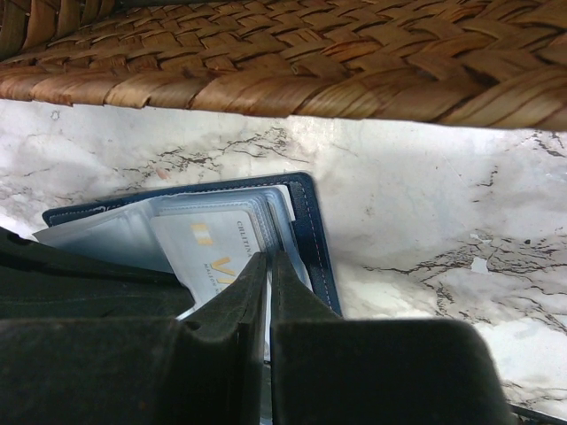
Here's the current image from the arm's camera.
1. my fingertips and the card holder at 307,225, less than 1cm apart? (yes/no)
No.
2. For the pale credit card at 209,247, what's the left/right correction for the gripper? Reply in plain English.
3cm to the left.
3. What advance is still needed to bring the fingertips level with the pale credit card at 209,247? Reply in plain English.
1cm forward.
